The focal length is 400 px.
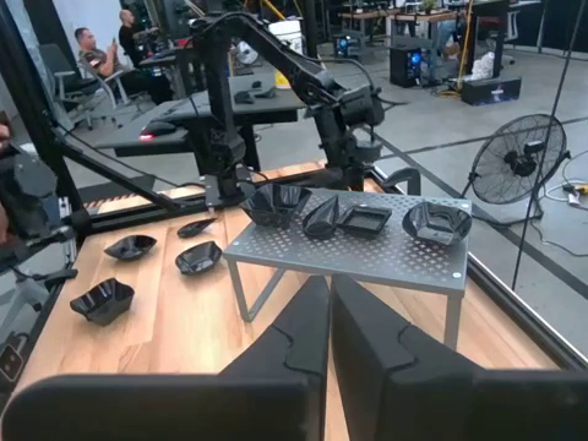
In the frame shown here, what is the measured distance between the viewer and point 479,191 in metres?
2.213

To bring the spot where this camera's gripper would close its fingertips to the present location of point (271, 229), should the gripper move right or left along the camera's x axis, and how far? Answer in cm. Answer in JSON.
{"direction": "left", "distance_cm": 4.4}

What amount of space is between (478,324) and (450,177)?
2422 mm

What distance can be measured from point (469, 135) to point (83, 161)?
3284 mm

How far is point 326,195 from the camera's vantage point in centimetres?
64.7

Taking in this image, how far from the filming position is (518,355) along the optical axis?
0.515 m

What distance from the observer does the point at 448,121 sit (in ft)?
12.356

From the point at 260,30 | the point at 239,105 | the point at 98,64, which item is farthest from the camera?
the point at 98,64

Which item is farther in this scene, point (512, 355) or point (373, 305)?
point (512, 355)

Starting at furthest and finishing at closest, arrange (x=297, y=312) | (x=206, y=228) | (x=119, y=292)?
(x=206, y=228), (x=119, y=292), (x=297, y=312)

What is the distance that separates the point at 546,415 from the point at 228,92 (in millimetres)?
912

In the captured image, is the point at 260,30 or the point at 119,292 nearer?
the point at 119,292

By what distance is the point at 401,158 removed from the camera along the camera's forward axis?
10.416 ft

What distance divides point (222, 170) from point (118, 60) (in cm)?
439.8

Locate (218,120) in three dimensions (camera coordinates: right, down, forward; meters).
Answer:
(-0.169, -0.224, 0.896)

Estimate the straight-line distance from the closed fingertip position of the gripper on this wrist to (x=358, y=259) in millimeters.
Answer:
410

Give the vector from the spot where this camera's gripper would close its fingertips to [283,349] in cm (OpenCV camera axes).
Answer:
(-1.2, 0.2, -4.5)

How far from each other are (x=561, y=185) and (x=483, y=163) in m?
0.766

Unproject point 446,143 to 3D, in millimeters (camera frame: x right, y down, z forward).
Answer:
(1261, -634, 3307)

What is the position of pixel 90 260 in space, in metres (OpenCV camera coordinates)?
(-0.435, 0.085, 0.846)

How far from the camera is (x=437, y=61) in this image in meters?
4.854

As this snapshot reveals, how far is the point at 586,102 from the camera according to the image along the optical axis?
147.70 inches

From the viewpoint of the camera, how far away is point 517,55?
17.951 feet

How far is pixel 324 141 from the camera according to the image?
80.3 cm

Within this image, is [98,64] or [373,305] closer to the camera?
[373,305]

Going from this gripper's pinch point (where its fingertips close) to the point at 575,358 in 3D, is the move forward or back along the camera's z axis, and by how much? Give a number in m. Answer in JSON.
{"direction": "forward", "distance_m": 0.377}

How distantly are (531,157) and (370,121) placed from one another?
5.645 feet
